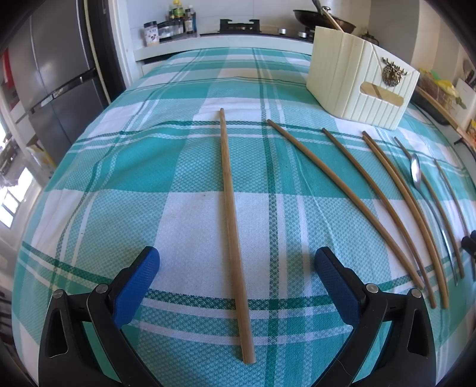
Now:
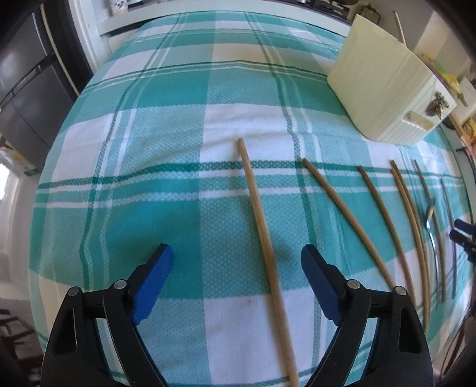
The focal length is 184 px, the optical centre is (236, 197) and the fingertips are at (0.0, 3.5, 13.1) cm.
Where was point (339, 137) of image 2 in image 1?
[305, 113]
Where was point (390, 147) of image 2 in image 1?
[363, 125]
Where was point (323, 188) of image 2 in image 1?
[283, 136]
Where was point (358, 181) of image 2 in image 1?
[321, 137]
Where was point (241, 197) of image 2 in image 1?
[215, 137]
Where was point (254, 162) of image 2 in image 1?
[229, 121]
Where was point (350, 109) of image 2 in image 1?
[320, 98]
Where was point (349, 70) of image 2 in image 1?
[316, 69]
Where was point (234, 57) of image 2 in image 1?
[234, 75]
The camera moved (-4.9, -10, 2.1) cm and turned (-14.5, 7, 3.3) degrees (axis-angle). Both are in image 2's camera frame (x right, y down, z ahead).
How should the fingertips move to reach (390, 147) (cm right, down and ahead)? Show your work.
Match in image 1: (363, 125)
Lens distortion: too large to triangulate
Depth by eye ≈ 17.2 cm
Right of the camera ≈ 20.2 cm
Down from the camera ≈ -6.6 cm
From the fingertips = (right, down, depth) - fingertips = (20.2, -6.6, 17.2) - (0.0, 3.5, 13.1) = (20.2, -10.1, 4.1) cm
Between the fingers? no
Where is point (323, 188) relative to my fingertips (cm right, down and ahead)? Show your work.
Match in image 1: (283, 136)
Lens distortion: small
With the camera's turn undone = (283, 136) rotated by (14.5, -7, -3.3) degrees = (259, 78)
Disparity in y = 78 - 188 = -110 px
Pixels from centre = 78 - 197 = -119 px
Depth = (focal length * move down - pixels from centre * move ahead) / disparity = (184 * (-10) - (-119) * 2.1) / (-110) = (-1840 - (-249.9)) / (-110) = -1590.1 / (-110) = 14.5 cm
Right of the camera ≈ 7.4 cm
Down from the camera ≈ -0.7 cm
From the fingertips = (right, down, depth) - fingertips = (7.4, -0.7, 14.5) - (0.0, 3.5, 13.1) = (7.4, -4.2, 1.4) cm
Between the fingers? no
